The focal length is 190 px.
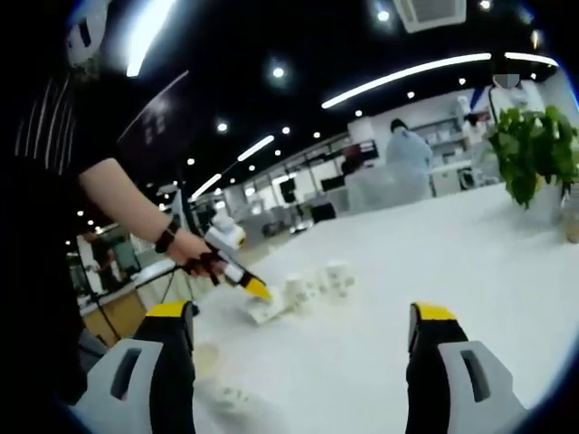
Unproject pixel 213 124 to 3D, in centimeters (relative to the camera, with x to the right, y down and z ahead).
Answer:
(-165.3, -184.8, 311.4)

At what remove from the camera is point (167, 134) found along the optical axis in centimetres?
56.1

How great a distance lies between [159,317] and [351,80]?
4028 millimetres

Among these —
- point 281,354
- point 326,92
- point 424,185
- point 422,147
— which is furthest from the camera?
point 326,92

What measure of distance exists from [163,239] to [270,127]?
4.371 metres

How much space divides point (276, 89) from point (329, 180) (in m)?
3.069

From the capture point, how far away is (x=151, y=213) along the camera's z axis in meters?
0.289

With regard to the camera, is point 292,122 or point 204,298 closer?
point 204,298

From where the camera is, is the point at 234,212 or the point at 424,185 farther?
the point at 234,212

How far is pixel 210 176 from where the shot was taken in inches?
204.40

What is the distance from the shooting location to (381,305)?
0.293 meters

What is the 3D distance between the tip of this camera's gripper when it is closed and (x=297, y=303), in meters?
0.240

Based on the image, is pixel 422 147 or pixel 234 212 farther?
pixel 234 212

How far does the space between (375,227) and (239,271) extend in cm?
62.5

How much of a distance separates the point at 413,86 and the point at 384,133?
157.2 centimetres

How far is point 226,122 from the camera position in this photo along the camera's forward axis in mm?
3228

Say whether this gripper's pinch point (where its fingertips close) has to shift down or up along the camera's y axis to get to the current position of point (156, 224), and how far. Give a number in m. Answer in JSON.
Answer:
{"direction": "up", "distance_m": 0.046}

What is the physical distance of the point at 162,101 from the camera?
530 millimetres

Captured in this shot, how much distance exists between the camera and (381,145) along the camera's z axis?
4394 mm

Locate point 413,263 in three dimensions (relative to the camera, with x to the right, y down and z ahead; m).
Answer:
(0.262, 0.100, 0.377)

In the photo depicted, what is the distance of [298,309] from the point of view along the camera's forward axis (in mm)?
352

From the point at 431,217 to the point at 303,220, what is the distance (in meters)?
4.789

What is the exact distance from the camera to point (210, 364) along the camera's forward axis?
0.790 ft

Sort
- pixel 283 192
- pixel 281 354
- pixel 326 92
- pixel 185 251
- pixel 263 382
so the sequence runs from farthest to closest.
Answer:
pixel 283 192 → pixel 326 92 → pixel 185 251 → pixel 281 354 → pixel 263 382

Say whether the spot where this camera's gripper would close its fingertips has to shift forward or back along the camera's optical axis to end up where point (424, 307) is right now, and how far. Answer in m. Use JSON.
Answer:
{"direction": "back", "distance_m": 0.045}

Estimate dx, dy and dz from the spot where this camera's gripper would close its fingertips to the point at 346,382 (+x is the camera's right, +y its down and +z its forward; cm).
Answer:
(4.6, 14.0, 3.6)

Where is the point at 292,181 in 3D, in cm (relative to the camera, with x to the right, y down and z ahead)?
(-17.8, -99.8, 489.8)
